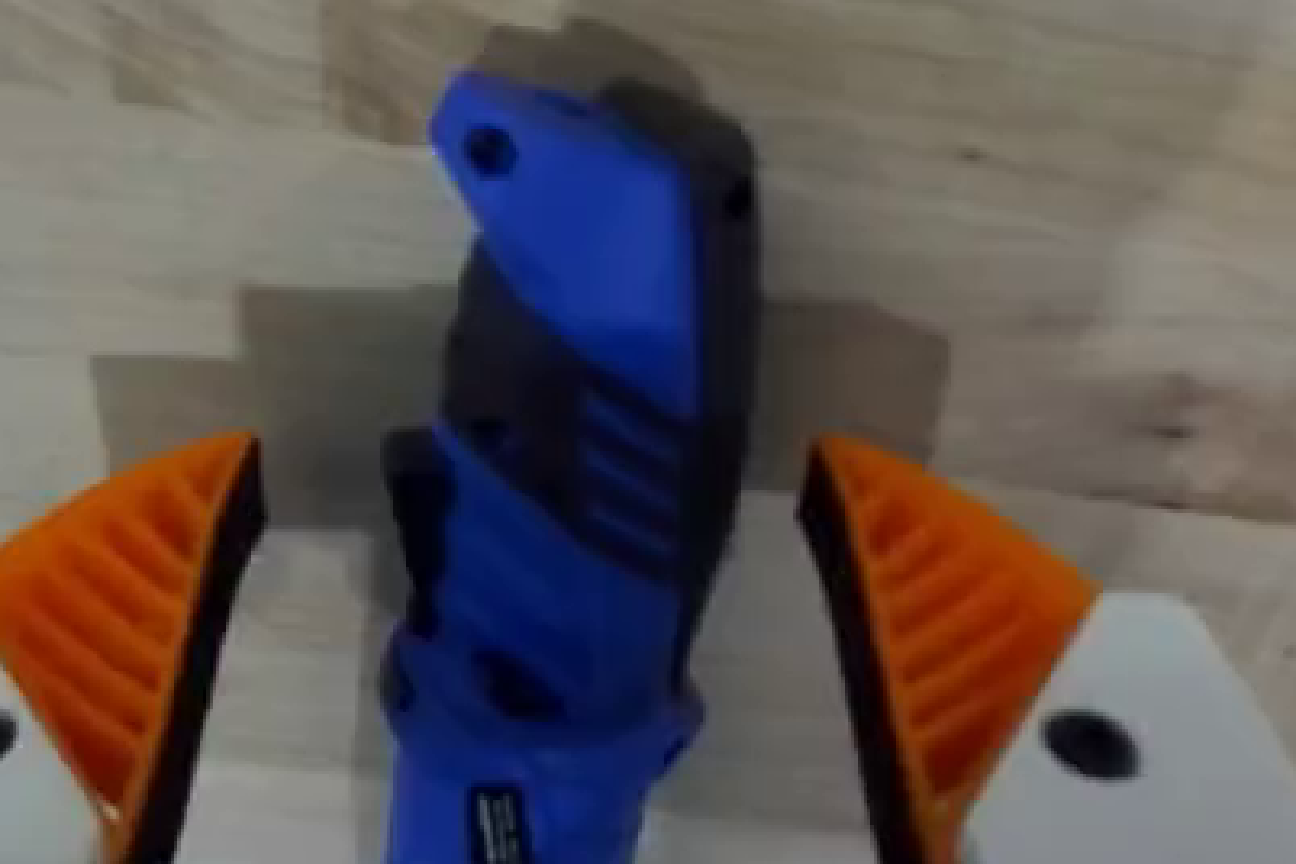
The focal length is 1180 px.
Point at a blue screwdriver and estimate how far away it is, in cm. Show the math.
Pixel: (562, 517)
Edges: (399, 526), (715, 570)
Size in the image = sqrt((715 - 399)^2 + (570 - 526)^2) = 319 px
True size: about 5.1 cm
Depth = focal length * true size / size in the image = 1180 * 5.1 / 319 = 18.9 cm
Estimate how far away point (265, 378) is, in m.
0.207
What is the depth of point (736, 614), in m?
0.228
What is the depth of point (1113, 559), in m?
0.220
